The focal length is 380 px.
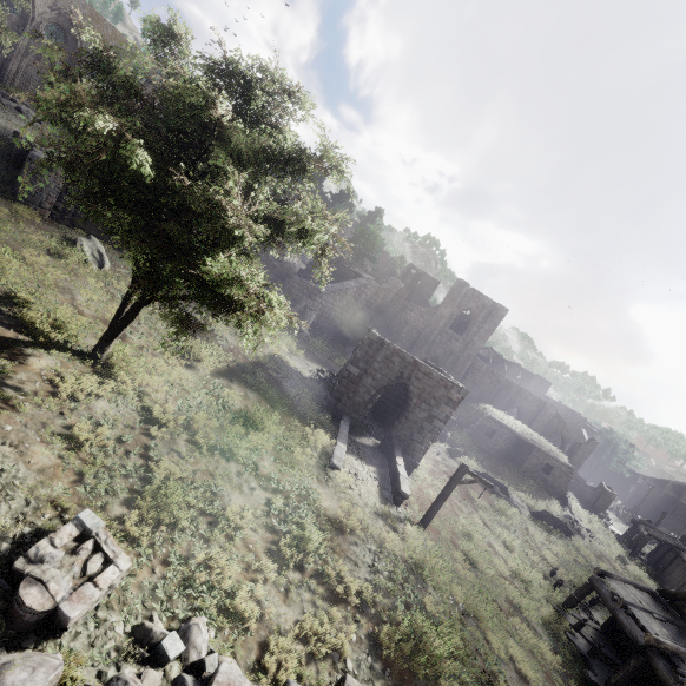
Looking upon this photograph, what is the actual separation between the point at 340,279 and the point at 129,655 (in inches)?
1584

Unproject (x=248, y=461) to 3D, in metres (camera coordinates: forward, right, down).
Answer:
(12.24, -3.12, 3.88)

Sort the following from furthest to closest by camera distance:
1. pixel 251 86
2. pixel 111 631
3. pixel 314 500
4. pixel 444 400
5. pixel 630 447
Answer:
pixel 630 447 → pixel 444 400 → pixel 314 500 → pixel 251 86 → pixel 111 631

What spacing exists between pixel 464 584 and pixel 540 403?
1179 inches

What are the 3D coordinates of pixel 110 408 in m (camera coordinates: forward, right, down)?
(10.34, -6.53, 1.83)

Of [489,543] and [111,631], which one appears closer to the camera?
[111,631]

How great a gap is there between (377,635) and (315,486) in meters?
4.63

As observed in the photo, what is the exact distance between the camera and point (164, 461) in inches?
393

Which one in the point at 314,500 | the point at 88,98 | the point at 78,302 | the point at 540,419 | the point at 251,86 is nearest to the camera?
the point at 88,98

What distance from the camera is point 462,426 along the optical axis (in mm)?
33345

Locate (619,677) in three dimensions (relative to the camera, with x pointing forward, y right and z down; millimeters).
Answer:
(14431, 10338, 12520)

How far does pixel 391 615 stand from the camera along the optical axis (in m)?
10.3

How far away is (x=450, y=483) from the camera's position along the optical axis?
15914 millimetres

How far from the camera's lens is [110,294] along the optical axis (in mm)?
16041

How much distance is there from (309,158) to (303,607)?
11099mm

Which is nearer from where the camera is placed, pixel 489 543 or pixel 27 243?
pixel 27 243

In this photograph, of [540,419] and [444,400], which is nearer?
[444,400]

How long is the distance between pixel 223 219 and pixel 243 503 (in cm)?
773

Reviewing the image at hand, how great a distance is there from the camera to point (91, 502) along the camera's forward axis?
7560 millimetres

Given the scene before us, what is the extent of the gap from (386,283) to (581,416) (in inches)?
1672

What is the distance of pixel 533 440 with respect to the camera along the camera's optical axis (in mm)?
32635

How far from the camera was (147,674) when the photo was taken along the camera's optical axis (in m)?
5.59

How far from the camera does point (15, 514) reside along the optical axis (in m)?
6.57
